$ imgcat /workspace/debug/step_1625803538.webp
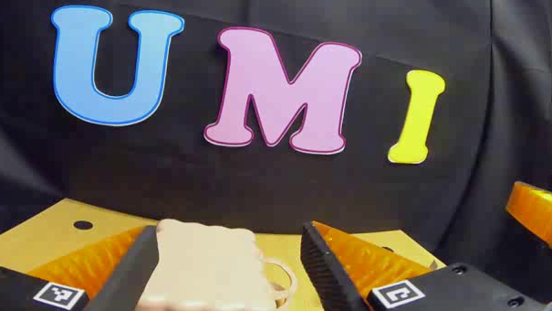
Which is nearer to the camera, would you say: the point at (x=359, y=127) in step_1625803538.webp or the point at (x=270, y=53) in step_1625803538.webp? Looks like the point at (x=270, y=53) in step_1625803538.webp.
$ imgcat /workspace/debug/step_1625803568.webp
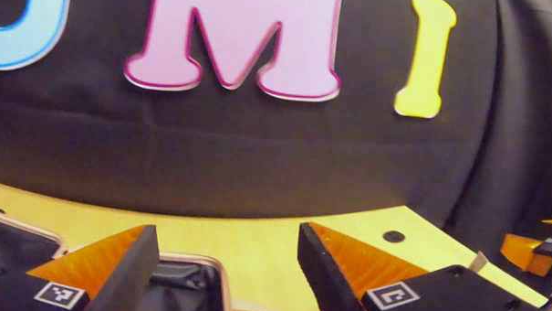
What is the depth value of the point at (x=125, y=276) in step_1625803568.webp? The point at (x=125, y=276) in step_1625803568.webp sits about 3.7 inches away.
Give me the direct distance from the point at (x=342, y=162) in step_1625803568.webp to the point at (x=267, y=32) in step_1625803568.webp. Somewhere around 12.4 inches.
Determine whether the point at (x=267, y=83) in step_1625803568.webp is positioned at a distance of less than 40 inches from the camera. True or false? True.
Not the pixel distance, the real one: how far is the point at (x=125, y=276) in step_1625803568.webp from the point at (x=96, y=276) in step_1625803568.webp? Looks like 0.5 inches.
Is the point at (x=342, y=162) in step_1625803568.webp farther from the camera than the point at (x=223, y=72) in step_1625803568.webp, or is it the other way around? Looks like the point at (x=342, y=162) in step_1625803568.webp.
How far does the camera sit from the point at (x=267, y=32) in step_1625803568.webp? Estimated at 16.1 inches.
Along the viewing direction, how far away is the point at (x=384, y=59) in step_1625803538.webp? Close to 27.3 inches.
